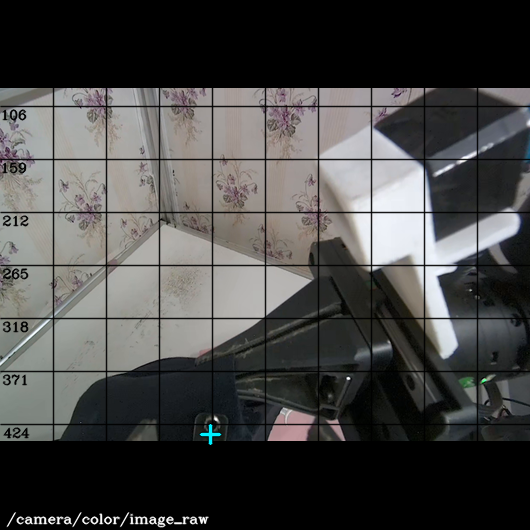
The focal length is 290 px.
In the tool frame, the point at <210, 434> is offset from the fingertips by 1cm left, 3cm down and 2cm forward.
